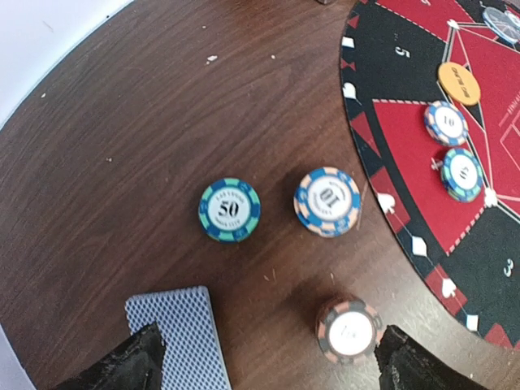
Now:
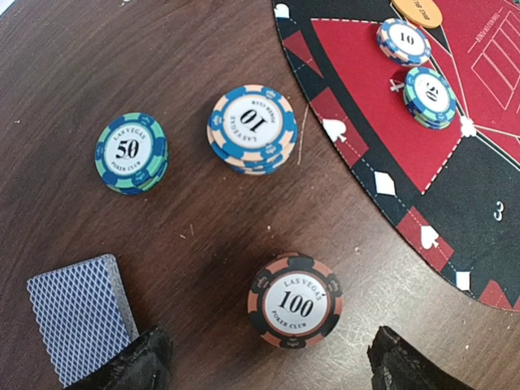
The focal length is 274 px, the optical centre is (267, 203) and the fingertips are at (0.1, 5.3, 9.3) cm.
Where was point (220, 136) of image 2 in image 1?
[305, 208]
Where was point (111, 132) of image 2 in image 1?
[213, 192]
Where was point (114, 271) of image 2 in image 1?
[208, 300]
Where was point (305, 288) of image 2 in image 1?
[357, 323]
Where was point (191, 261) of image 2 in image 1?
[271, 296]
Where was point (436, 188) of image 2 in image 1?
[458, 250]
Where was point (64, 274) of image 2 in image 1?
[164, 299]
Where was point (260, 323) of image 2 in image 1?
[325, 346]
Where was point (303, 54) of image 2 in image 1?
[366, 135]
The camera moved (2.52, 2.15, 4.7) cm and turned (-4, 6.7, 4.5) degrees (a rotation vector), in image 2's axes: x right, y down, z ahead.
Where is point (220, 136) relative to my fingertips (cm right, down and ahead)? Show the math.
In image 1: (305, 208)
Lens distortion: small
Corrected for the turn = (305, 208) rotated by (4, -6.7, -4.5) degrees = (272, 187)
Shift in x = 272 - 220 = 52 px
Pixels from centre = 272 - 267 = 5 px
Depth = (focal length * move right - pixels from centre * move ahead) / shift = (274 * 2.52 - 5 * 4.7) / 52 = (690.48 - 23.5) / 52 = 666.98 / 52 = 12.8 cm
Right of the camera = (x - centre x) * depth / focal length = (220 - 267) * 12.8 / 274 = -2.2 cm
Down from the camera = (y - centre y) * depth / focal length = (136 - 203) * 12.8 / 274 = -3.1 cm
From the fingertips = (right, down, depth) - fingertips = (-2.2, -3.1, 12.8) - (0.1, 5.3, 9.3) = (-2.3, -8.4, 3.5) cm
Between the fingers? no
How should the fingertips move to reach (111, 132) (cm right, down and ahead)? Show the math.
In image 1: (213, 192)
Lens distortion: too large to triangulate
Depth by eye ~ 12.4 cm
Right of the camera ~ -8.1 cm
Down from the camera ~ -3.7 cm
From the fingertips = (right, down, depth) - fingertips = (-8.1, -3.7, 12.4) - (0.1, 5.3, 9.3) = (-8.2, -9.0, 3.1) cm
Between the fingers? no
